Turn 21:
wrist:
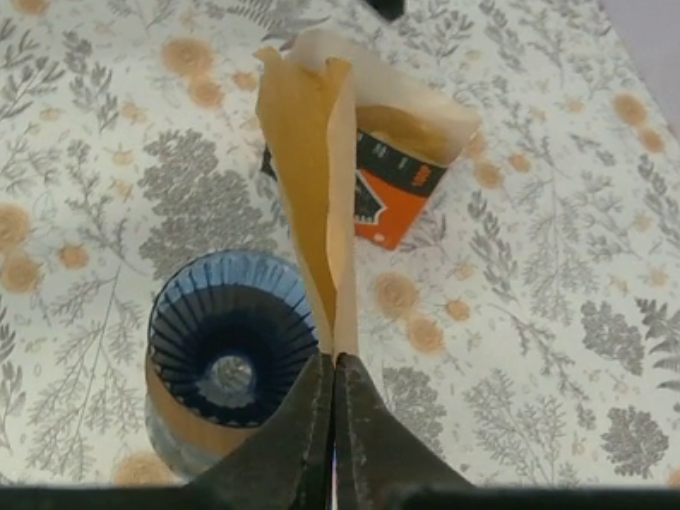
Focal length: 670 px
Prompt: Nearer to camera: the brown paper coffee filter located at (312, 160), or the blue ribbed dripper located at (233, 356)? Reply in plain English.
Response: The brown paper coffee filter is in front.

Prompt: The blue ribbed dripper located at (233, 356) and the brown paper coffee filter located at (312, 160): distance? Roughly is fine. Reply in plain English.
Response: It's about 272 millimeters.

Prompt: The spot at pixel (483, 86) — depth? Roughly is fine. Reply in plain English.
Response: 673 millimeters or so.

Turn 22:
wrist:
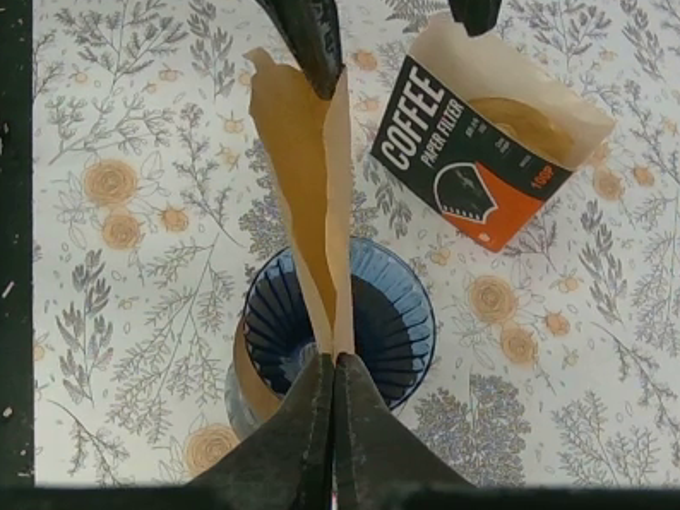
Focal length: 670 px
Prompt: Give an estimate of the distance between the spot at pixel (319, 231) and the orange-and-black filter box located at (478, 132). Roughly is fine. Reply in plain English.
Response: Straight line: 318 millimeters.

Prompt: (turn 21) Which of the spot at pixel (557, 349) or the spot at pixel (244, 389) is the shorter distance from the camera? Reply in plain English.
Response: The spot at pixel (244, 389) is the nearer one.

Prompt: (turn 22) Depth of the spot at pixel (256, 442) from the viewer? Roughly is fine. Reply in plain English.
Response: Maybe 93 millimeters.

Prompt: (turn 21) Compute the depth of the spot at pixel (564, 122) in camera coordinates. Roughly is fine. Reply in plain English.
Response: Its depth is about 677 millimeters.

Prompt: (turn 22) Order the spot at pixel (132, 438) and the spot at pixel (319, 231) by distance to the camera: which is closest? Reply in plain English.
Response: The spot at pixel (319, 231) is the nearer one.

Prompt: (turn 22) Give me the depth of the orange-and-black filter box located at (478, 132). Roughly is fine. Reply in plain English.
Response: That's 438 millimeters.

